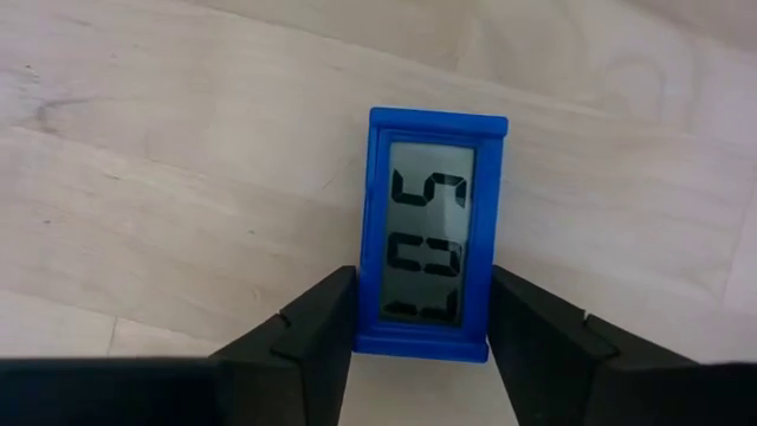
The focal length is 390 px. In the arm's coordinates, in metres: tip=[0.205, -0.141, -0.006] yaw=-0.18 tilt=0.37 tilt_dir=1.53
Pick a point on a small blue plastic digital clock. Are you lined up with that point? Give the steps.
Small blue plastic digital clock: at (431, 247)
Spot straight below the gripper: (417, 280)
Offset right in the picture: about 0.003 m
Offset up in the picture: about 0.011 m
Picture right, in the arm's axes = (cos(yaw), sin(yaw)) = (cos(-0.18), sin(-0.18)) = (0.984, -0.179)
Picture up, in the arm's axes = (-sin(yaw), cos(yaw)) = (0.179, 0.984)
Move = offset right * picture right + offset up * picture up = 0.003 * (0.984, -0.179) + 0.011 * (0.179, 0.984) = (0.005, 0.010) m
New position = tip + move = (0.205, -0.141) + (0.005, 0.010) = (0.210, -0.131) m
Length of the move = sqrt(0.005^2 + 0.010^2) = 0.011 m
Lined up (within 0.02 m)? 0.011 < 0.02, so yes
